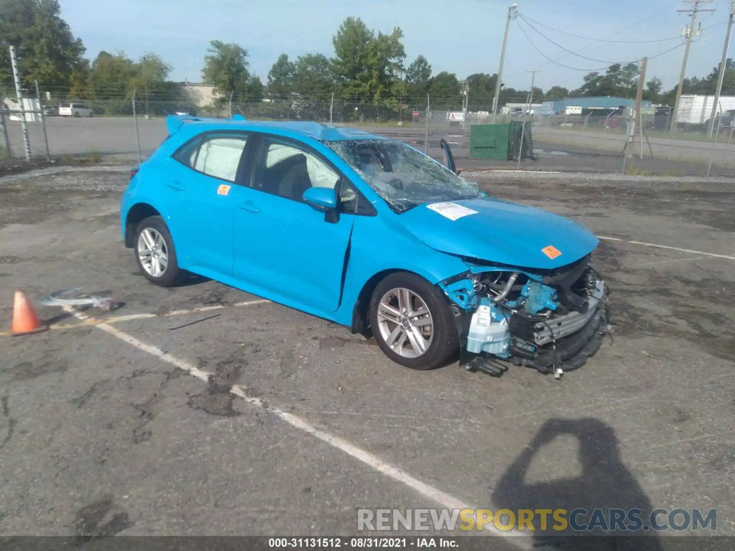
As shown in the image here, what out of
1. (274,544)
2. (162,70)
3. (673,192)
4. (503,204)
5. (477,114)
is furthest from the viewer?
(162,70)

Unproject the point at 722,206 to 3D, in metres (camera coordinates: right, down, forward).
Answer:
(7.90, -1.54, 12.68)

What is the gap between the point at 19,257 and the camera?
709 cm

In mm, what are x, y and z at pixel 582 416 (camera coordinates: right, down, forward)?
(1403, 922, 3729)

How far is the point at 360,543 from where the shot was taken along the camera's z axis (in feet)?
8.71

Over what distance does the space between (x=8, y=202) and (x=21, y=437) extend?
9.15 m

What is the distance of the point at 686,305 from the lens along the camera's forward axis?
19.3ft

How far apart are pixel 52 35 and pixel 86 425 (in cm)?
8026

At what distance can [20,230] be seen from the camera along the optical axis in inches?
338

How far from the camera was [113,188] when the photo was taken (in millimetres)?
12844

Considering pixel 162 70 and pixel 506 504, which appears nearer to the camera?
pixel 506 504

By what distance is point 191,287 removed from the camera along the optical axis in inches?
237

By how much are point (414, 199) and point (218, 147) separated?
204 centimetres

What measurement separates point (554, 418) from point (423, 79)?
7978cm

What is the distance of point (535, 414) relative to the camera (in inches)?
147

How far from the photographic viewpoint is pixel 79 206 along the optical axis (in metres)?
10.6

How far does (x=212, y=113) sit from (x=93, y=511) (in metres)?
23.8

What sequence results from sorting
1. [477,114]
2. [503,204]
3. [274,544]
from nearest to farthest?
[274,544] → [503,204] → [477,114]

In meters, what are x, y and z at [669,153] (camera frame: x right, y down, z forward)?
(14.36, -5.81, 27.09)

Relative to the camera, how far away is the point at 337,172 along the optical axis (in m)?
4.56

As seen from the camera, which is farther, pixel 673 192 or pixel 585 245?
pixel 673 192

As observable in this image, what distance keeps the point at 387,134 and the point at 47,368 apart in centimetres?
1884
